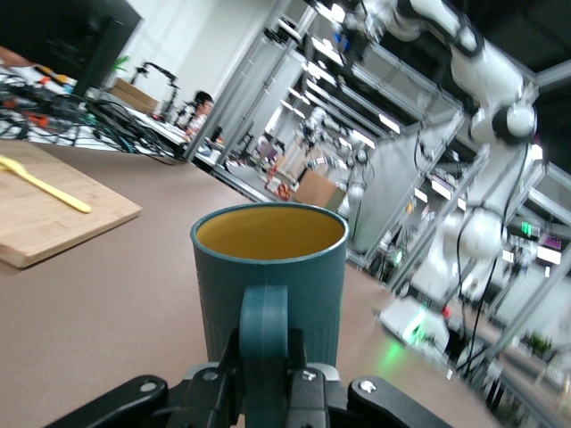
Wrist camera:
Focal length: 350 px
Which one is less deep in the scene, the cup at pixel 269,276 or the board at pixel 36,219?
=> the cup
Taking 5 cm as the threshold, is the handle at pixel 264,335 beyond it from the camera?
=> yes
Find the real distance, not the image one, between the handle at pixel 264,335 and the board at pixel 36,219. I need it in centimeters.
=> about 41.6 cm
